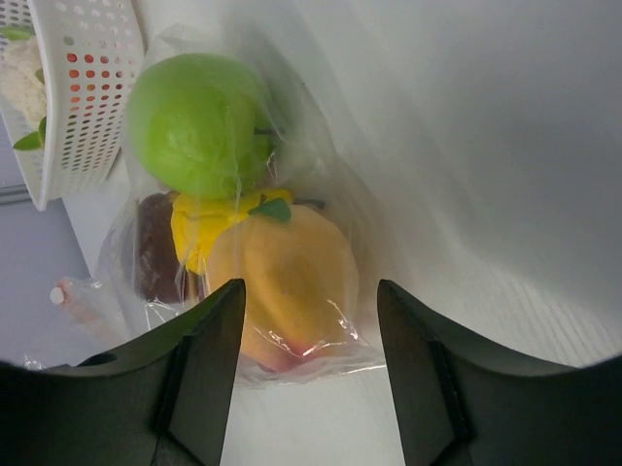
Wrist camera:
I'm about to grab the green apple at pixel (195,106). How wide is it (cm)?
6.8
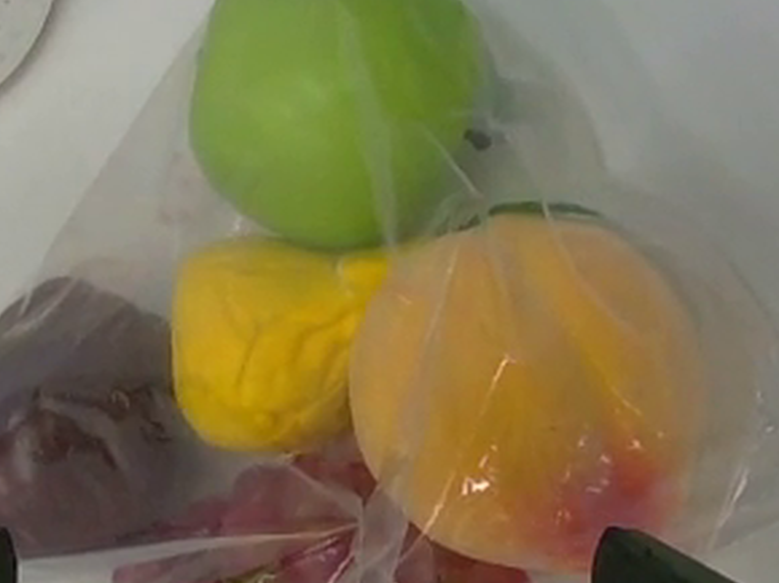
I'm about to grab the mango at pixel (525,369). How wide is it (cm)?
7.6
